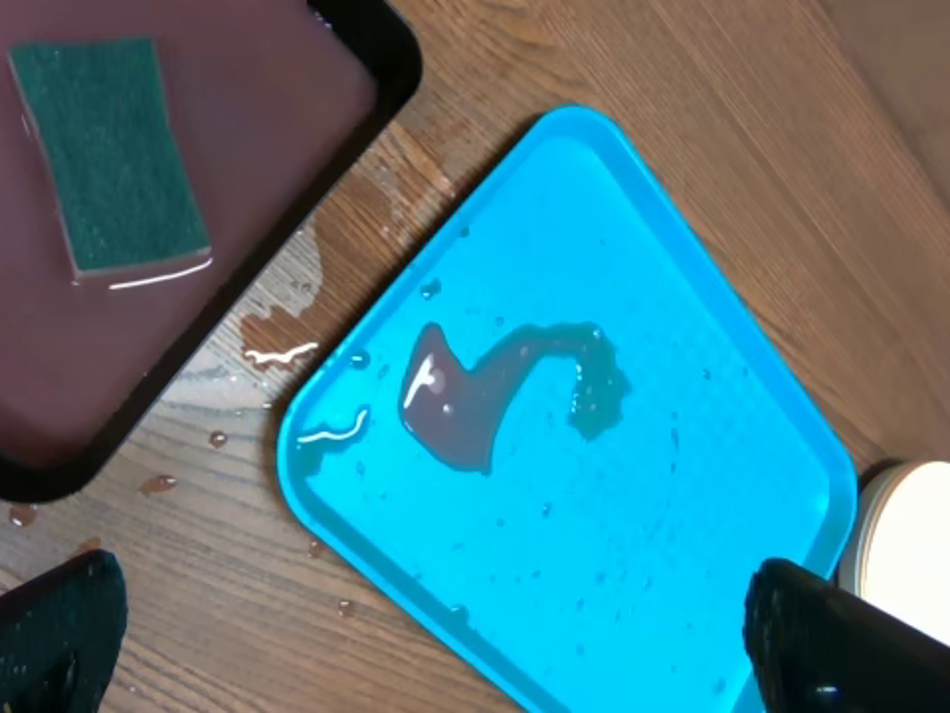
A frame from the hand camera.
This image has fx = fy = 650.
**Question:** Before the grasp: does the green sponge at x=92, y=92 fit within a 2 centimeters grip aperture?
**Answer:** nope

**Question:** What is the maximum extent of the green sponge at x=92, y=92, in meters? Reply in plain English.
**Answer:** The longest measurement of the green sponge at x=92, y=92 is around 0.089 meters.

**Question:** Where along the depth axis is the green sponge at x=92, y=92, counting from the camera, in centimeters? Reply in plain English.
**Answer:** Relative to the camera, the green sponge at x=92, y=92 sits at a depth of 25.3 centimeters.

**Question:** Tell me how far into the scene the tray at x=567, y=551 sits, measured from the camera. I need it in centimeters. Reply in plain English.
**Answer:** The distance from the camera to the tray at x=567, y=551 is 39.5 centimeters.

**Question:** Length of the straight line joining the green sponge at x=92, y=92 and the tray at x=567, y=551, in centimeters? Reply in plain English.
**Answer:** In the real scene, the green sponge at x=92, y=92 and the tray at x=567, y=551 are separated by 34.3 centimeters, point to point.

